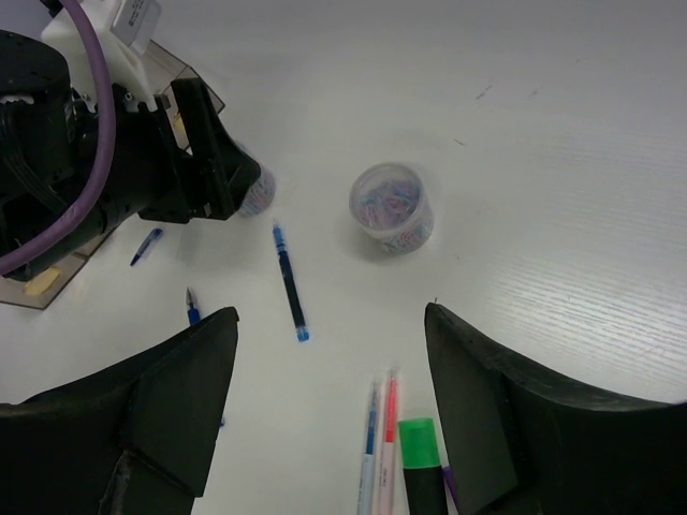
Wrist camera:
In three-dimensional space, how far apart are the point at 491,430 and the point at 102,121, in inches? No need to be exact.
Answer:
Looks like 9 in.
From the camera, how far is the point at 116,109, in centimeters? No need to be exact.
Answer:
I'd estimate 27 cm.
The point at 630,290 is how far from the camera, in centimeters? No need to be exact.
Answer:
The depth is 30 cm.
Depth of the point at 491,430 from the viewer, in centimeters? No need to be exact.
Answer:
8 cm, roughly.
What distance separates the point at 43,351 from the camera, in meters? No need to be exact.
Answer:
It's 0.46 m away.
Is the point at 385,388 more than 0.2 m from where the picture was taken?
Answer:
yes
